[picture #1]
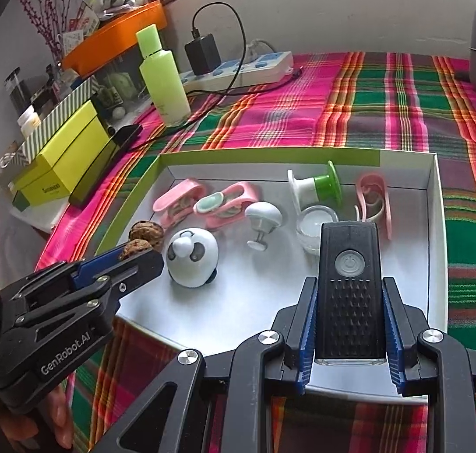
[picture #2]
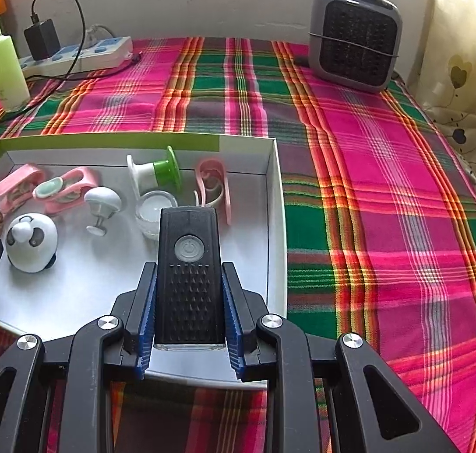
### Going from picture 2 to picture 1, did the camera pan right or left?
Left.

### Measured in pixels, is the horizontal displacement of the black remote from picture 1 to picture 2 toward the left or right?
Left.

